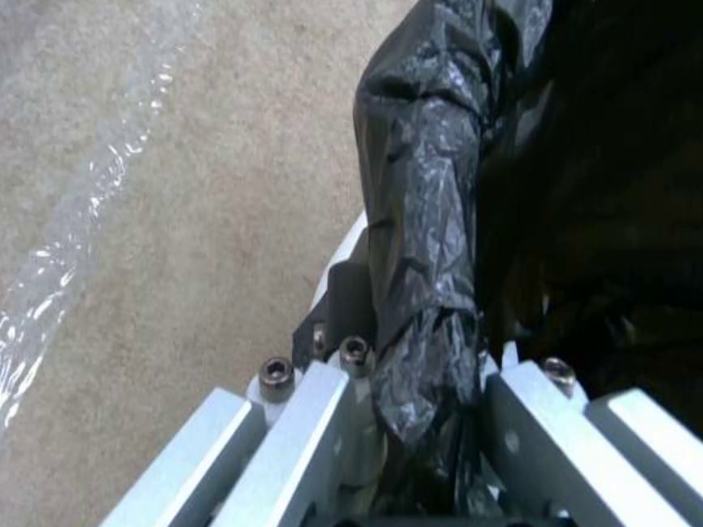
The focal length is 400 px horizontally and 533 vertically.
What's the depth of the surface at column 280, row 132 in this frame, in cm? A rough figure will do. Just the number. 47
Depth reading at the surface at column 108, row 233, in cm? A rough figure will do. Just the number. 37
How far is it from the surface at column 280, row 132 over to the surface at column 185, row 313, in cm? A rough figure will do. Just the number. 19
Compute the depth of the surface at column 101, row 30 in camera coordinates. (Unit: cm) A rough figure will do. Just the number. 43
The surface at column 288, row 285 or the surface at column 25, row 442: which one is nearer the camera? surface at column 25, row 442
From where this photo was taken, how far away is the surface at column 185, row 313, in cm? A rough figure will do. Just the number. 37
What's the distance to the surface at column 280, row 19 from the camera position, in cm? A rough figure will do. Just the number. 52
